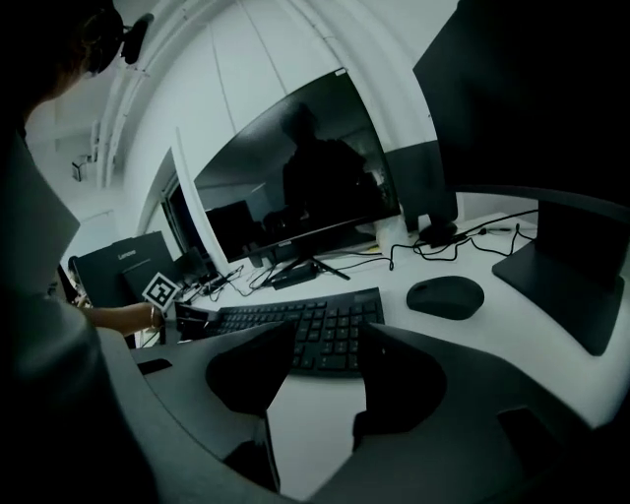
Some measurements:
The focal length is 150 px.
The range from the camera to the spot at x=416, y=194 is 14.0 in.
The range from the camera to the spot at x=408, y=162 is 13.0 in.
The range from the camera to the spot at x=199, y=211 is 30.1 in.
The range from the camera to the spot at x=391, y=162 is 13.5 in.
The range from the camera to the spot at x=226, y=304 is 17.0 in.
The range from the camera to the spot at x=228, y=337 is 2.4 in.
